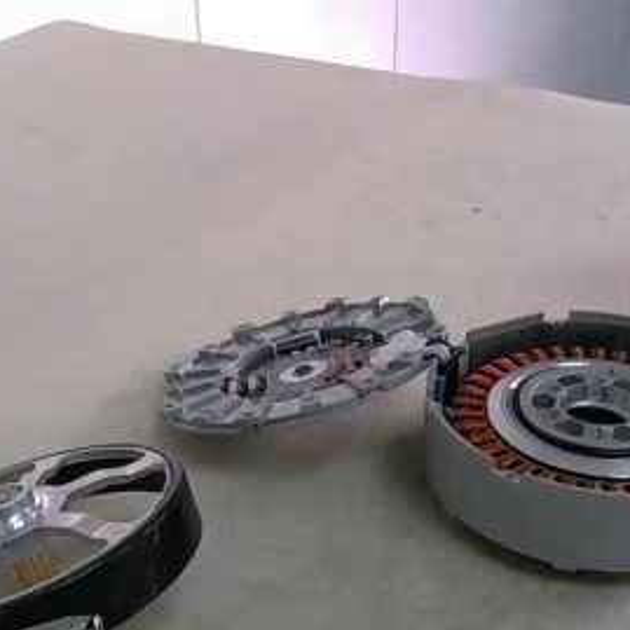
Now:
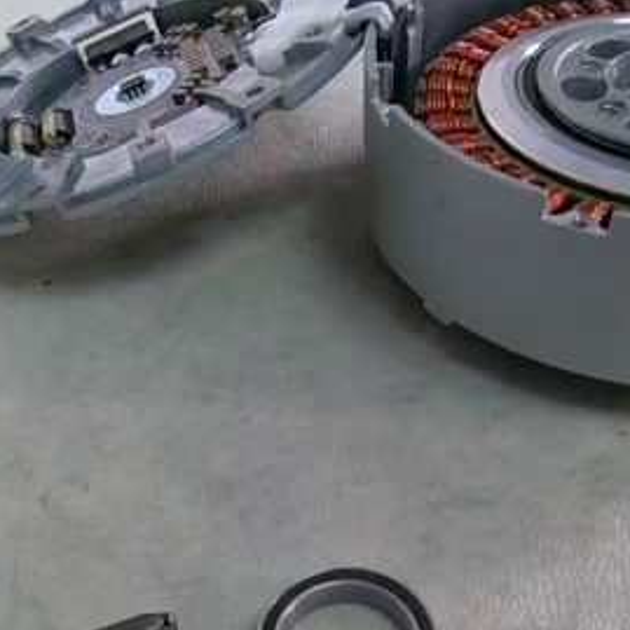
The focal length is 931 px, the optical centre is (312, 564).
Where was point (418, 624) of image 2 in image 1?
out of view
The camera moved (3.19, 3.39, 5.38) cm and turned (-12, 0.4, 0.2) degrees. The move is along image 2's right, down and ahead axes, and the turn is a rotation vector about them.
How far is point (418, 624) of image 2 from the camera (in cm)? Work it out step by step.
Same point in image 1: out of view, so can't triangulate
Depth by eye ≈ 10.2 cm
